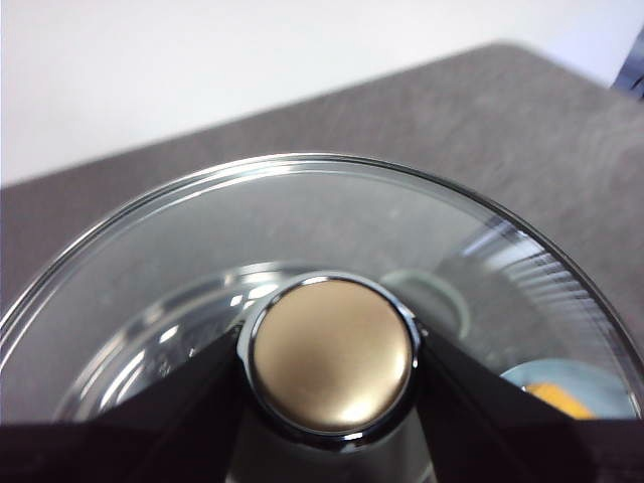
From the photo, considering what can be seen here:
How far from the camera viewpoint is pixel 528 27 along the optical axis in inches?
38.65

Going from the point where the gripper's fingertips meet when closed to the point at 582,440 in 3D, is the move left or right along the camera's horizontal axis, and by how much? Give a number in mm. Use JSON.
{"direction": "right", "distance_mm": 30}

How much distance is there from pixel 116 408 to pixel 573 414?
7.82 inches

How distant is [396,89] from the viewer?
2.584ft

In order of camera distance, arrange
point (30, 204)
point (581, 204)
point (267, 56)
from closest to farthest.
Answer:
1. point (30, 204)
2. point (581, 204)
3. point (267, 56)

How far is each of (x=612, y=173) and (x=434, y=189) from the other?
22.38 inches

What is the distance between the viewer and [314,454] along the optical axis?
106 mm

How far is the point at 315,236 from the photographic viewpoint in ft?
0.681

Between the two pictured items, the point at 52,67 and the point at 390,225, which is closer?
the point at 390,225

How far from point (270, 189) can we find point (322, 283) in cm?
9.5

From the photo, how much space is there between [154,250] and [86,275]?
2.5cm

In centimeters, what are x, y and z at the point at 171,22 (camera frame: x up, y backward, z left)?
(26.5, -55.3, 19.0)

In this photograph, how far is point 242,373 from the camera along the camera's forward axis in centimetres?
10.9

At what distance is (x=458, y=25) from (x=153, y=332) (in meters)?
0.859

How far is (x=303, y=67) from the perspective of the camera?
0.709m

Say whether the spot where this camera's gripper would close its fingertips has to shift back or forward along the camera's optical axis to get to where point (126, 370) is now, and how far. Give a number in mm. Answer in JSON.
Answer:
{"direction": "forward", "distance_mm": 30}

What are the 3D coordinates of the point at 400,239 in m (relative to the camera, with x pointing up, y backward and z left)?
(0.001, -0.217, -0.034)

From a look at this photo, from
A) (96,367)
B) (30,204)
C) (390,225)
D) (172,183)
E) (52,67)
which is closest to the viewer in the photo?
(96,367)

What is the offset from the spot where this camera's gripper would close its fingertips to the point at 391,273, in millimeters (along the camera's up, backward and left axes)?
(12, -88, -30)

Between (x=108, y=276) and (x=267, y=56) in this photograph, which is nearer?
(x=108, y=276)

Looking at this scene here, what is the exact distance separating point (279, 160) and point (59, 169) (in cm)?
51.9

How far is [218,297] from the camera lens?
0.599ft

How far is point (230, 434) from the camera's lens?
0.108 m

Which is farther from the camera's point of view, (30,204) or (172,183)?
(30,204)

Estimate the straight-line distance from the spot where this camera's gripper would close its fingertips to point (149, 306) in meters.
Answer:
0.081

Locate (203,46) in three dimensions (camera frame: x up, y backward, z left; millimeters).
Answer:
(254, -596, 163)

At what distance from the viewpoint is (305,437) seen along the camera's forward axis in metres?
0.092
